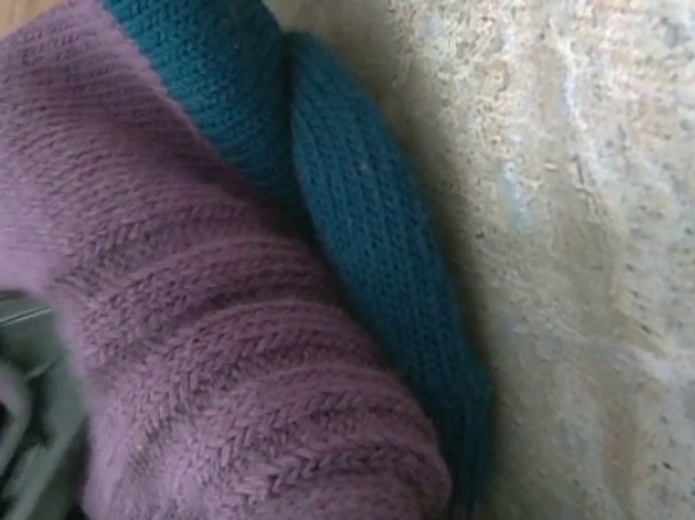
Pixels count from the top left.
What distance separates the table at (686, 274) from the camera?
6.2 centimeters
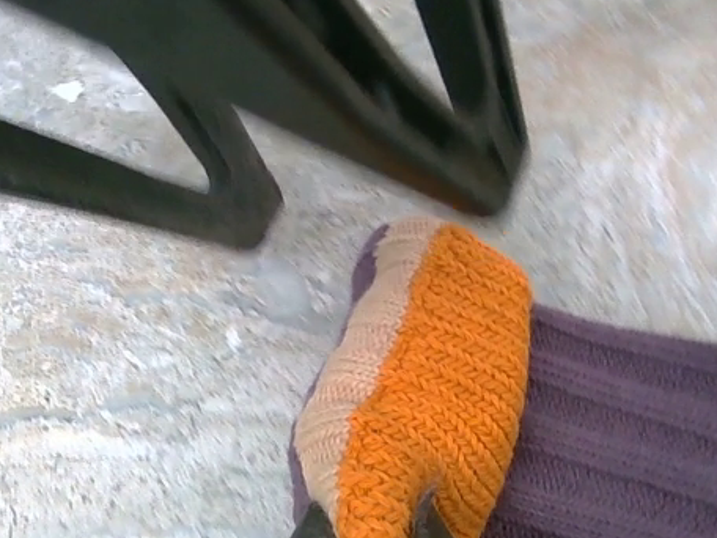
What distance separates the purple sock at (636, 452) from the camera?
11.1 centimeters
